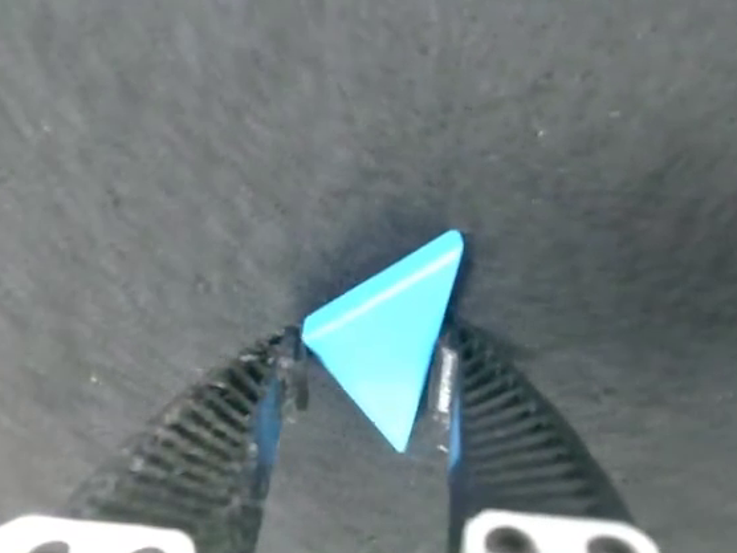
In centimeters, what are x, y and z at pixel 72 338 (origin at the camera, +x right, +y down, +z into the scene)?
(-6.0, 1.3, 12.2)

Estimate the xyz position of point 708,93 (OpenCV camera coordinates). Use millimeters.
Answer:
(54, -29, 97)

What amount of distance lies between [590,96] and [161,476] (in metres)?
0.09

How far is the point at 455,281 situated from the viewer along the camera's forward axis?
0.11 metres

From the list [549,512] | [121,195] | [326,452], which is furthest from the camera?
[326,452]

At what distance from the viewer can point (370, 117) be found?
0.10m

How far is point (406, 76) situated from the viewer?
96 mm

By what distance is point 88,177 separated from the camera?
0.344 ft

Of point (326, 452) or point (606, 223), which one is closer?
point (606, 223)

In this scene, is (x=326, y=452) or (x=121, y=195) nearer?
(x=121, y=195)

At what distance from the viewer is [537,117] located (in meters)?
0.10

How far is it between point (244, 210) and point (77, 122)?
0.03 meters

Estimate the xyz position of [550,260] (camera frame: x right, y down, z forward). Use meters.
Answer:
(0.033, -0.003, 0.112)

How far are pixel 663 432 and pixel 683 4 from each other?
8.5 cm

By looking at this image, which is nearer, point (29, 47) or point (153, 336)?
point (29, 47)

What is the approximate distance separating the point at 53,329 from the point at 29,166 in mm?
35

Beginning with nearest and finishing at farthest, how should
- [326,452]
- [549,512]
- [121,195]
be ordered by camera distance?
[549,512] < [121,195] < [326,452]

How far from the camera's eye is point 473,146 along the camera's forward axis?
10.1 cm

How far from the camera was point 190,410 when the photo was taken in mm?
99

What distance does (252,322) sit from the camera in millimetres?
119

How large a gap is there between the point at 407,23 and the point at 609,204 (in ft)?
0.15

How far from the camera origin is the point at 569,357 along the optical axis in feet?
0.40

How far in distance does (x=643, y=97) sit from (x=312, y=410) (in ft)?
0.28
